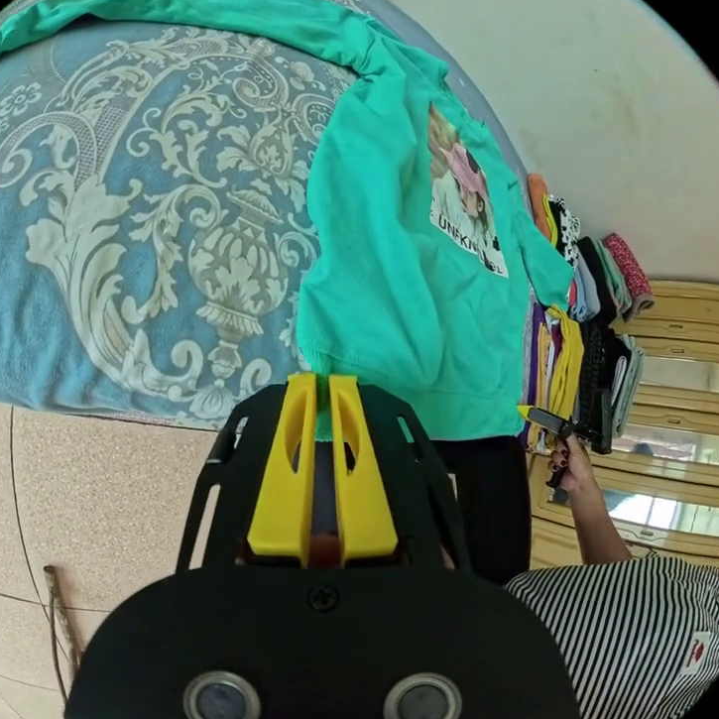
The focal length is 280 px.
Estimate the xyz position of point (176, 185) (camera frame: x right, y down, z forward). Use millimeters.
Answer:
(-133, -137, 161)

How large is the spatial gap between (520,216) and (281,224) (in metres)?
0.847

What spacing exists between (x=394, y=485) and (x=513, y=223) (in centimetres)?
87.6

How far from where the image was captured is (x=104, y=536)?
1.566ft

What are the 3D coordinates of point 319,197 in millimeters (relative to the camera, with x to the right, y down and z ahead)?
(-32, -149, 233)

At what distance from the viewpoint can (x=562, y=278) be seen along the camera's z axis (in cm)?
87.2

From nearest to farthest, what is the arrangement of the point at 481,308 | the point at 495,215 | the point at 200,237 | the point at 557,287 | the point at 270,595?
1. the point at 270,595
2. the point at 200,237
3. the point at 481,308
4. the point at 495,215
5. the point at 557,287

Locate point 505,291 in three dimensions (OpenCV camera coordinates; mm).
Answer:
(335, -160, 592)

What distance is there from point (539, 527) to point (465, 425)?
1.830m

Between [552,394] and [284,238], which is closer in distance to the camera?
[284,238]

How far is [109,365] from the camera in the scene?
13.1 centimetres

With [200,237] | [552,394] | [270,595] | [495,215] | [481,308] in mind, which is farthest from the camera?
[552,394]

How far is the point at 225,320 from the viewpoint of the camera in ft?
0.617

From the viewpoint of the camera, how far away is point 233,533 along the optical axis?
55mm

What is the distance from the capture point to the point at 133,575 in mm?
514

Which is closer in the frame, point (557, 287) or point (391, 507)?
point (391, 507)

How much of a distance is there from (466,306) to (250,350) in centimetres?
36.7

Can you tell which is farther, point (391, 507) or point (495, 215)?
point (495, 215)

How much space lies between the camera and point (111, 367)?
13.2cm

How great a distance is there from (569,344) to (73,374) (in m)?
1.060

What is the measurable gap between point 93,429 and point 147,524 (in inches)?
13.02

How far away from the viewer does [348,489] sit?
72 millimetres

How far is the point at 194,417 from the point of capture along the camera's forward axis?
0.188 metres
